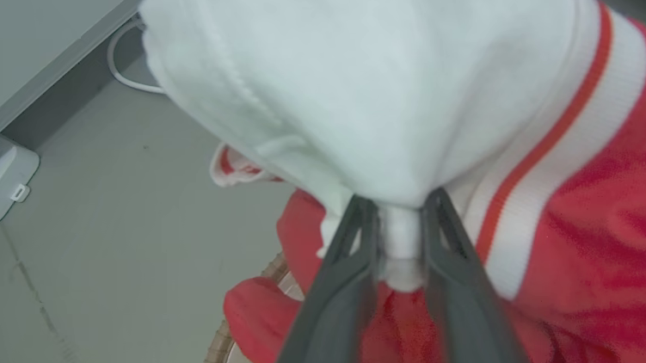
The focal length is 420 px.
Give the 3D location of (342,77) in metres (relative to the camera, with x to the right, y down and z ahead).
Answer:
(0.004, -0.020, 0.083)

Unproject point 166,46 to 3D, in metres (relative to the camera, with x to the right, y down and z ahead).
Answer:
(-0.035, -0.031, 0.104)

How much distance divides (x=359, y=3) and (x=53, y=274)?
530 mm

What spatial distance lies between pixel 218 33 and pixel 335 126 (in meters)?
0.032

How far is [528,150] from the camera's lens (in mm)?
82

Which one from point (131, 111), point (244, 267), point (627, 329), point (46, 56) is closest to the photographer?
point (627, 329)

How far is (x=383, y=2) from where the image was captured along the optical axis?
0.262 feet

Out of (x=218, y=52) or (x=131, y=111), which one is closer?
(x=218, y=52)

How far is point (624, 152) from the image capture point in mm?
76

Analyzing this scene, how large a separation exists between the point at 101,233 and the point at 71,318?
89 millimetres

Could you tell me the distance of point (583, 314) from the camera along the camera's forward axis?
0.264 ft

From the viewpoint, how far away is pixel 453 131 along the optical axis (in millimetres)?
79

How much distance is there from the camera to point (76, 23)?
0.485 meters

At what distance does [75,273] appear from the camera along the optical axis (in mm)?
498

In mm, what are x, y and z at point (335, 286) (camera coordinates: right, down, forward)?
(3, 18, 74)

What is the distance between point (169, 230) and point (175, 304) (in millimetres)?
79

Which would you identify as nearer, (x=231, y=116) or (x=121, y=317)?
(x=231, y=116)

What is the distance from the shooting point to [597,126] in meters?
0.075

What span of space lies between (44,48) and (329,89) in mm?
503

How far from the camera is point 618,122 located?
0.073 meters

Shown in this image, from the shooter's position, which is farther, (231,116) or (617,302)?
(231,116)

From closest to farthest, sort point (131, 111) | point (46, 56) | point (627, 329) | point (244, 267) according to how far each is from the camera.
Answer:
1. point (627, 329)
2. point (244, 267)
3. point (46, 56)
4. point (131, 111)

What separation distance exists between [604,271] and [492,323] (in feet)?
0.131
